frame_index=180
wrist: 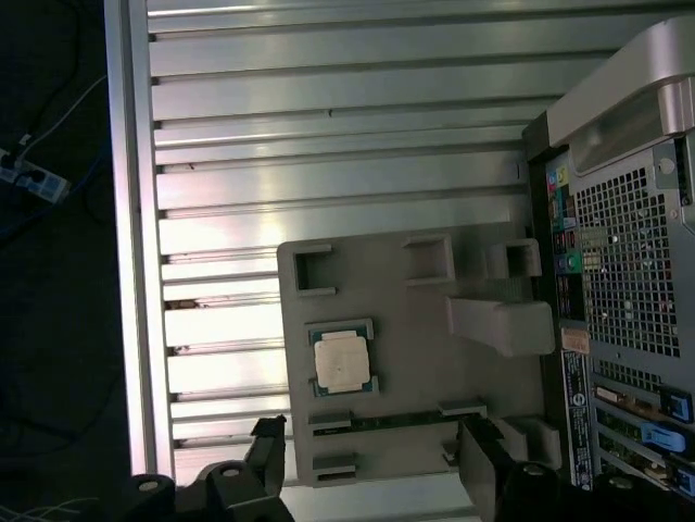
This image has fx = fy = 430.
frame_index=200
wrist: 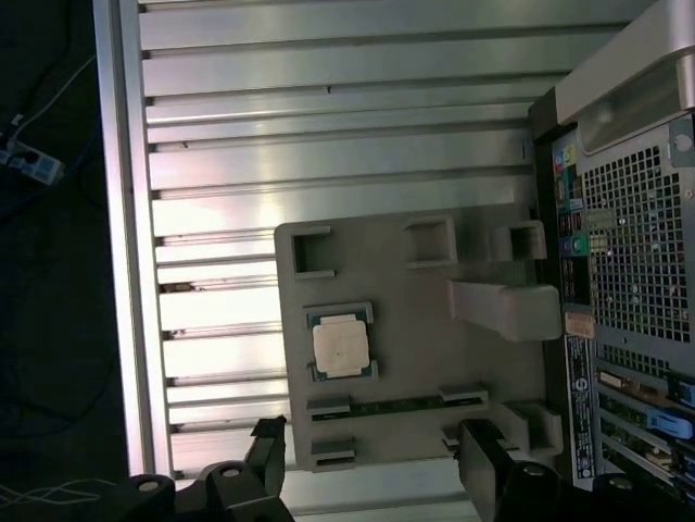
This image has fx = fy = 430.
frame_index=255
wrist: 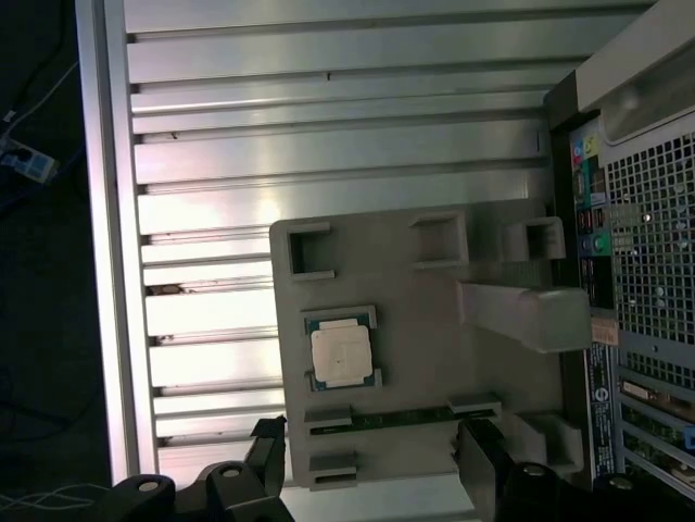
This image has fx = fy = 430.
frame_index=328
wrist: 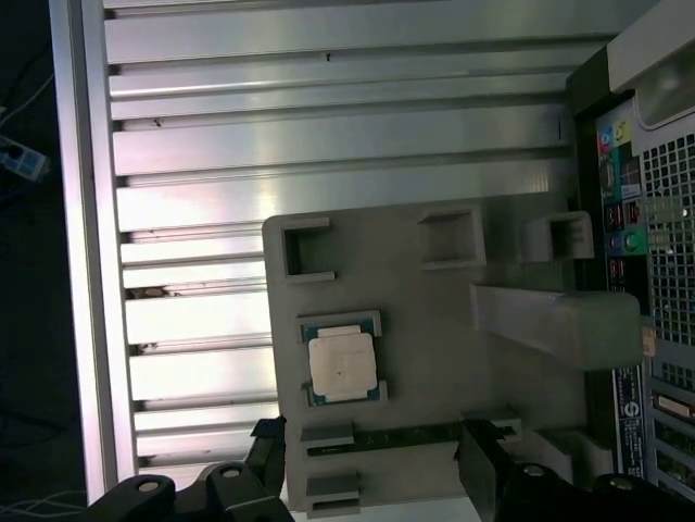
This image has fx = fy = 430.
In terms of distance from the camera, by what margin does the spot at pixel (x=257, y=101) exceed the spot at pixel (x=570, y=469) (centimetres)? 4.1 cm.
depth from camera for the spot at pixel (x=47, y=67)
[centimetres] 110.7 cm.
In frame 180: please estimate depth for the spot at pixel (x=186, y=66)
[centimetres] 37.7 cm.
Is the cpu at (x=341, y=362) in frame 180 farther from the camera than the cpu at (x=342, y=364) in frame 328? Yes.
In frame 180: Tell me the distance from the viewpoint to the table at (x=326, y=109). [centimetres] 38.0 cm.
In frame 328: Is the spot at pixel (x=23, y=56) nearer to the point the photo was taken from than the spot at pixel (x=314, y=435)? No.
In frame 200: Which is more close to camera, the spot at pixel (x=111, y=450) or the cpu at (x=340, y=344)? The cpu at (x=340, y=344).
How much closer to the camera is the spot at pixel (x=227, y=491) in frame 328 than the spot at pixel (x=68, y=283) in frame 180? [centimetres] 108.2 cm.
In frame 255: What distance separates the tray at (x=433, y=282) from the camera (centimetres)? 33.4 cm.
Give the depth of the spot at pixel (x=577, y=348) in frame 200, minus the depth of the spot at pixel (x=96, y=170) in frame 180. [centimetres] -84.2 cm.
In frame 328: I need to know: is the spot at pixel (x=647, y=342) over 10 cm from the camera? Yes.
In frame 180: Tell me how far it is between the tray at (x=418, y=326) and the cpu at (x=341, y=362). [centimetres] 7.3 cm.
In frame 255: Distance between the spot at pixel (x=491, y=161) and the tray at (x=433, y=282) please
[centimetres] 10.7 cm.
